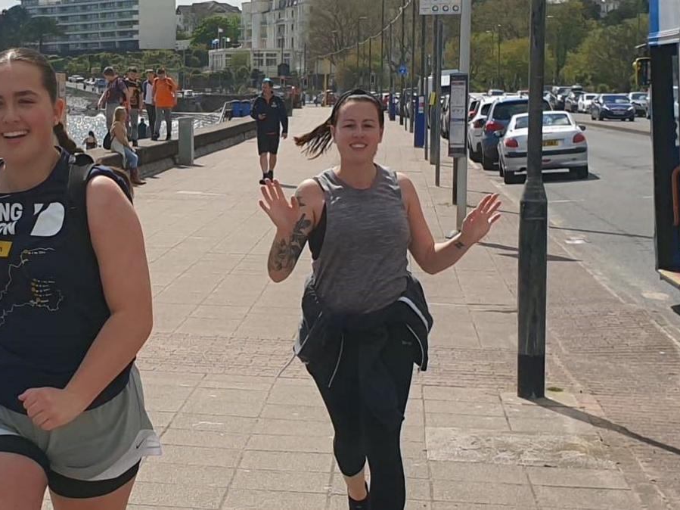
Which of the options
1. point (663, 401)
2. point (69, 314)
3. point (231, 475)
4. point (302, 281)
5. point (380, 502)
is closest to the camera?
point (69, 314)

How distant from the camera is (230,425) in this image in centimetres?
646

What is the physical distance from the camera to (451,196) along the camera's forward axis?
20488 millimetres

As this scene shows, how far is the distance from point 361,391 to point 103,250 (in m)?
1.53

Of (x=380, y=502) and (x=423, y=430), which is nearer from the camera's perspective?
(x=380, y=502)

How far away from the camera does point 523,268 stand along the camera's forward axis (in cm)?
724

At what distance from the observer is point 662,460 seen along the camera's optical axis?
242 inches

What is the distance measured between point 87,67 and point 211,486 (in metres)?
63.8

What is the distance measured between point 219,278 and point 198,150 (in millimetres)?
18839

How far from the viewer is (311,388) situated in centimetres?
740

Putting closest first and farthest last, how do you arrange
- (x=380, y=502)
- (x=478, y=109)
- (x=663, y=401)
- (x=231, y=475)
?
(x=380, y=502), (x=231, y=475), (x=663, y=401), (x=478, y=109)

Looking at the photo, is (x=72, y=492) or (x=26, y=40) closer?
(x=72, y=492)

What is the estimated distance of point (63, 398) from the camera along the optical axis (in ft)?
9.80

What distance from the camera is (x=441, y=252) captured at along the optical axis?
4.60m

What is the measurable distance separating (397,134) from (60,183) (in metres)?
47.5

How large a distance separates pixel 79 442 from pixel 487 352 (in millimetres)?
5811

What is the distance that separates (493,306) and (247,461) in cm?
512

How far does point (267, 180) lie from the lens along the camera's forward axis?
4420mm

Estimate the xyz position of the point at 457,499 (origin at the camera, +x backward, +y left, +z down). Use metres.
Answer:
(-5.36, -0.52, 1.09)

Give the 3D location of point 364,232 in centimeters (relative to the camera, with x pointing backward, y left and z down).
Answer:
(-440, -9, -8)

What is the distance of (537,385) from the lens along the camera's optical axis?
725 cm

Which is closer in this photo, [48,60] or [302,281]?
[48,60]

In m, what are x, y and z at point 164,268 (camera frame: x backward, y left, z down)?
(-12.02, 1.76, 0.14)
